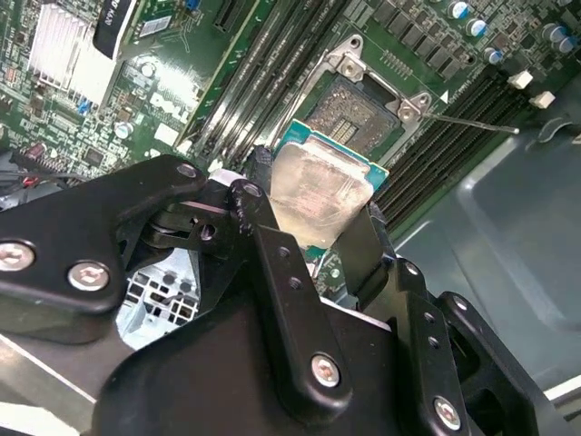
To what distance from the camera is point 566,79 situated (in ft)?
0.699

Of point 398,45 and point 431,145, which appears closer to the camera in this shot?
point 398,45

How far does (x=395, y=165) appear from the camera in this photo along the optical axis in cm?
24.8

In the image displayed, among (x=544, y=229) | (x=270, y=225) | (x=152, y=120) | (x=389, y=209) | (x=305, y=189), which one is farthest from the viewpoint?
(x=389, y=209)

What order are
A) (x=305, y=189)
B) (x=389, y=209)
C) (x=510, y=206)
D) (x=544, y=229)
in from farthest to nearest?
(x=389, y=209) > (x=510, y=206) > (x=544, y=229) > (x=305, y=189)

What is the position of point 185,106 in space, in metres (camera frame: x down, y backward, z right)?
(-0.070, -0.230, -0.066)

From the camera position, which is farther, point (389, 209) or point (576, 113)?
point (389, 209)

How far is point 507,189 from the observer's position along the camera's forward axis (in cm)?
22.1

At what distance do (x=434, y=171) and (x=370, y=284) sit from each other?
0.150 meters

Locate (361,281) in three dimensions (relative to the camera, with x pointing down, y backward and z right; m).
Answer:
(0.023, -0.129, 0.026)

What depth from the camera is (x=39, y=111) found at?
233mm

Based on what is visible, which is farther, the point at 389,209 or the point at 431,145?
the point at 389,209

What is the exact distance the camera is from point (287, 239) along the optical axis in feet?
0.301

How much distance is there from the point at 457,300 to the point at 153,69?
20.6 cm

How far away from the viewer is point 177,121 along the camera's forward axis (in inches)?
9.27

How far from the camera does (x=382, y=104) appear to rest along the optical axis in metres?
0.223

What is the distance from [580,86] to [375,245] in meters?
0.180

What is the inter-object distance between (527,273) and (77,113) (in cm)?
28.2

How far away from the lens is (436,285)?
22.7 centimetres

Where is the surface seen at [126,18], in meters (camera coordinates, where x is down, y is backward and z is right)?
(-0.078, -0.140, -0.064)

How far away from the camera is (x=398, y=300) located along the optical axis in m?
0.101

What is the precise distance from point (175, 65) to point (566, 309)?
0.239 metres

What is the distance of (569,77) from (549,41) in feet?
0.091
